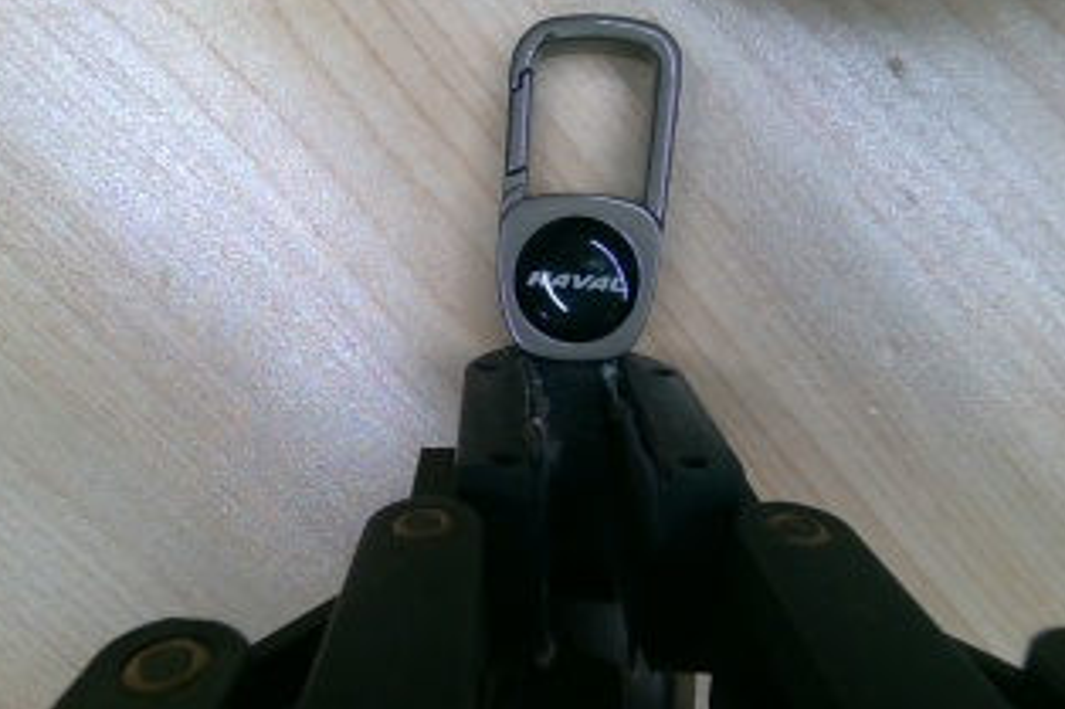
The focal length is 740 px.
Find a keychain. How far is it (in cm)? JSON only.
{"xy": [574, 235], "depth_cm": 7.9}
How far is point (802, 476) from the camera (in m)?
0.110
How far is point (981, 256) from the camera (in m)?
0.102
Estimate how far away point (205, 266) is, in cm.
10.4
